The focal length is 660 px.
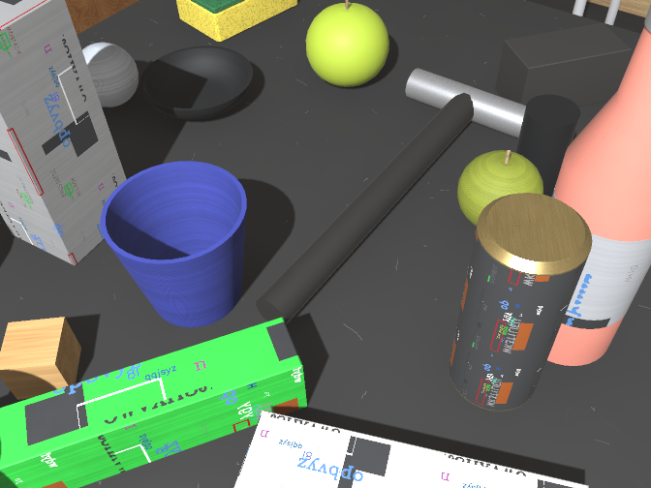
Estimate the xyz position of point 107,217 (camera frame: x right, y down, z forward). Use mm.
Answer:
(-132, -16, 401)

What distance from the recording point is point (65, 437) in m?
0.340

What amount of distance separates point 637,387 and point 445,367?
11.5 centimetres

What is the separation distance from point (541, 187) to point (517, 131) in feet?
0.335

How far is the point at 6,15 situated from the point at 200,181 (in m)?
0.145

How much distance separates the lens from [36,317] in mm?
451

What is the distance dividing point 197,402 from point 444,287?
0.628 feet

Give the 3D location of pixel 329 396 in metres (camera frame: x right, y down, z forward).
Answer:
(0.003, 0.093, 0.403)

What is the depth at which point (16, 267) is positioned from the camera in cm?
48.2

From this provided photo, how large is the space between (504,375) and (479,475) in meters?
0.055

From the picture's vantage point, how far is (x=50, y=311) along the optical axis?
454 millimetres

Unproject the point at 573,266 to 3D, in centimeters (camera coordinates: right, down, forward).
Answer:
(11.2, 1.0, 29.7)

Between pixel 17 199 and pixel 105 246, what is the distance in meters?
0.069

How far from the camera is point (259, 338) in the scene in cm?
37.7

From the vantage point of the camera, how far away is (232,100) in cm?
56.9

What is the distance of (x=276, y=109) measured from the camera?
60.0 centimetres

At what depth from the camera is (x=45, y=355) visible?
38.9 centimetres

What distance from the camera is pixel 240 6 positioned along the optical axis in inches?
26.44
